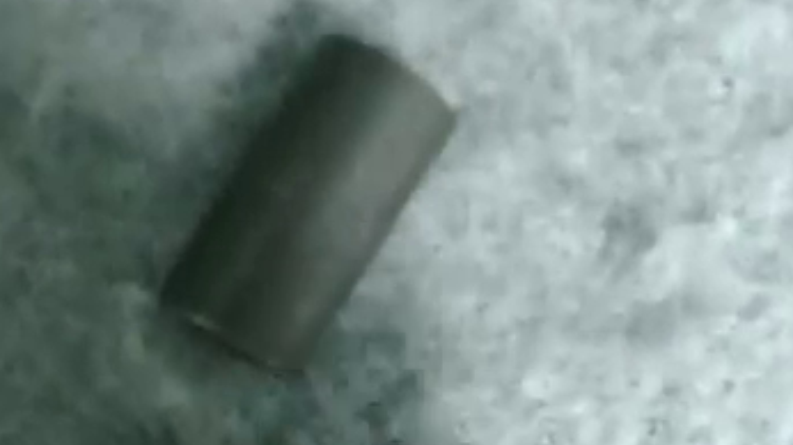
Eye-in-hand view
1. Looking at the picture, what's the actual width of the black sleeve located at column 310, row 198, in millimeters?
18 mm
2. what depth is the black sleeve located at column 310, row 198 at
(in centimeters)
10.8 cm
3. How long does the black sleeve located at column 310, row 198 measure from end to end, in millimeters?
35 mm
